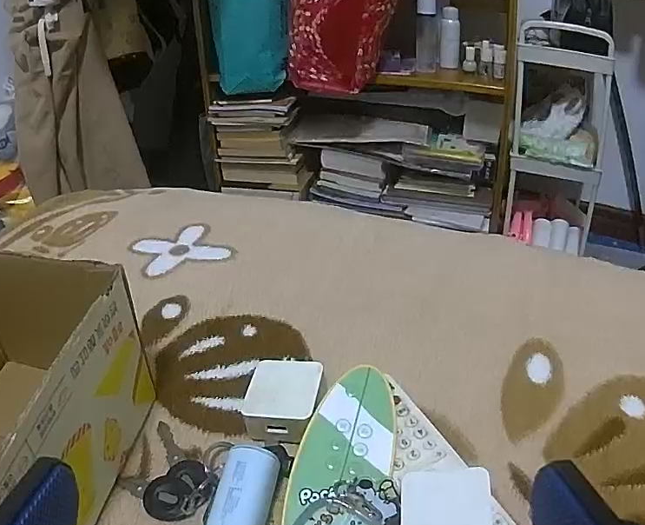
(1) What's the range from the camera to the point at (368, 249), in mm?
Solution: 505mm
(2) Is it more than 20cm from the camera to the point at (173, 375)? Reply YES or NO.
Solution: YES
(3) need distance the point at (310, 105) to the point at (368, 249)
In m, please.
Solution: 0.790m
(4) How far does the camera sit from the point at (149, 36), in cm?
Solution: 119.0cm
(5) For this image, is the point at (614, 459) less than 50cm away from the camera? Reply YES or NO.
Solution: YES
